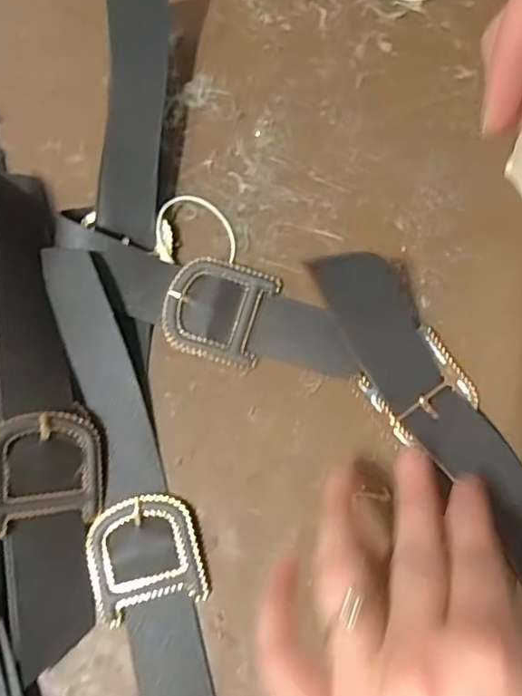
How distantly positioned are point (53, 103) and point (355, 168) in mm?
167

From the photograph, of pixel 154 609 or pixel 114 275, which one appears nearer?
pixel 154 609

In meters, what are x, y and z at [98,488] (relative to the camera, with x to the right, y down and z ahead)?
(-0.071, 0.064, 0.268)

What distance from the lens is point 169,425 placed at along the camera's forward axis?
0.915 ft

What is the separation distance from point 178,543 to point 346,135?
218mm

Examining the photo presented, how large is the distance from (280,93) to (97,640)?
281 millimetres

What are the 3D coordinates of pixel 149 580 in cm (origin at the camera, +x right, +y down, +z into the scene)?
(-4.8, 10.4, 25.9)

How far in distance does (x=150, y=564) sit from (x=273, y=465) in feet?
0.227

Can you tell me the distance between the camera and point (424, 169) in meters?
0.291

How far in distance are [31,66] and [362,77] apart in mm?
181

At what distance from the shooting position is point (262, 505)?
0.264m

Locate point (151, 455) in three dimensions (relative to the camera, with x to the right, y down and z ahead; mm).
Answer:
(-49, 52, 276)

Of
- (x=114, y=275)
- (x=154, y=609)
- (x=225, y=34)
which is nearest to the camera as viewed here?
(x=154, y=609)

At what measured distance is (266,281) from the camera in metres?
0.284

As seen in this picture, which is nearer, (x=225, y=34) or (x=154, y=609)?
(x=154, y=609)

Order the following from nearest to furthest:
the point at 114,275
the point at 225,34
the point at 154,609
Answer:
the point at 154,609 → the point at 114,275 → the point at 225,34

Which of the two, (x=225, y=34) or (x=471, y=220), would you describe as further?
(x=225, y=34)

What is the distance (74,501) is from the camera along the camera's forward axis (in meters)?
0.264

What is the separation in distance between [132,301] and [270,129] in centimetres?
11.5

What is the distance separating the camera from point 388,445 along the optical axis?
0.262m

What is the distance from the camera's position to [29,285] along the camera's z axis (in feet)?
0.970

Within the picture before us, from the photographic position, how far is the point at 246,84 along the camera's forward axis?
0.313m

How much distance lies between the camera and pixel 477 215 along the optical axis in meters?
0.282
